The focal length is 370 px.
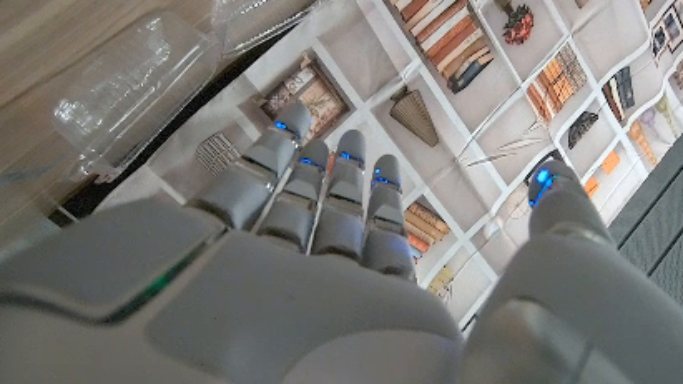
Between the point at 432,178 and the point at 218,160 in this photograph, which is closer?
the point at 218,160

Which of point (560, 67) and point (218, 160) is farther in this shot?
point (560, 67)

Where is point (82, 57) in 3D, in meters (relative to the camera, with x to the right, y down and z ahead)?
(-0.181, -0.091, 0.298)

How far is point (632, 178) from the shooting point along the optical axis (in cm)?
87.8

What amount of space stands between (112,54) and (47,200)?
1.276 feet

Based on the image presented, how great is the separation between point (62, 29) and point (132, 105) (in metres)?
0.084

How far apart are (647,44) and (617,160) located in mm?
293

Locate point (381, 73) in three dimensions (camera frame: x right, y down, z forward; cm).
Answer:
(8.4, -22.0, 72.5)

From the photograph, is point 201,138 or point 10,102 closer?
point 10,102

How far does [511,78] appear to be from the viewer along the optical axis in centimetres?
76.7

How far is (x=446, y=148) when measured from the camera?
0.771m

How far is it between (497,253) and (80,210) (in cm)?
82.0

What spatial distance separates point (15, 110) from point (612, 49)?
107.8cm

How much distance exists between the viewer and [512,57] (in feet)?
2.498

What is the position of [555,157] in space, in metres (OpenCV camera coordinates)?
(0.526, -0.078, 0.819)

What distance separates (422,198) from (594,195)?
1.578 ft

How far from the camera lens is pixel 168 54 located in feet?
1.032

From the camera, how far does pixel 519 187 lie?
0.817 m

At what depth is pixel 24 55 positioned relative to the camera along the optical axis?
25.0cm

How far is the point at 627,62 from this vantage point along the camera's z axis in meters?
0.820

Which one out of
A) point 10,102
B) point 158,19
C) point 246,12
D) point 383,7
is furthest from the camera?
point 383,7

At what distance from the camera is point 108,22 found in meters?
0.278

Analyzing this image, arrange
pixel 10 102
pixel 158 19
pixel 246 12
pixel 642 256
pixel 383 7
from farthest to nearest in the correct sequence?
pixel 642 256 → pixel 383 7 → pixel 246 12 → pixel 158 19 → pixel 10 102
